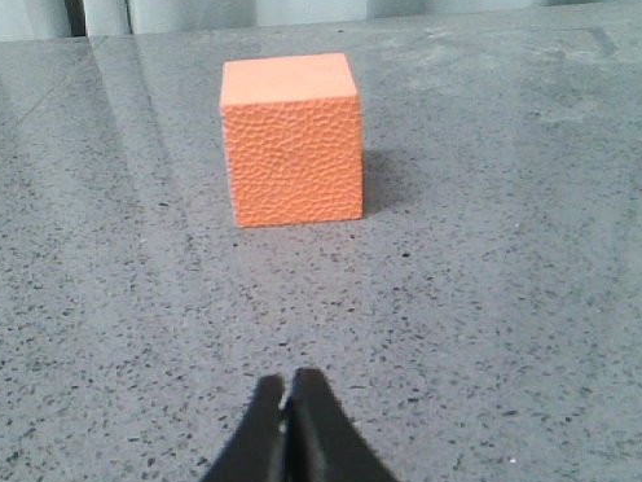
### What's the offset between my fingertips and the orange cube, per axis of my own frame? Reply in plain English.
Relative to the jaws and in their own frame, the orange cube is 0.1 in left, 1.2 in up and 6.7 in forward.

